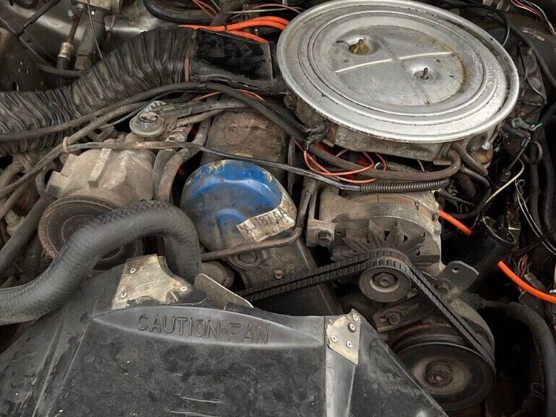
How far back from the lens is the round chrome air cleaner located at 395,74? It's roughly 1.222 m from the lens.
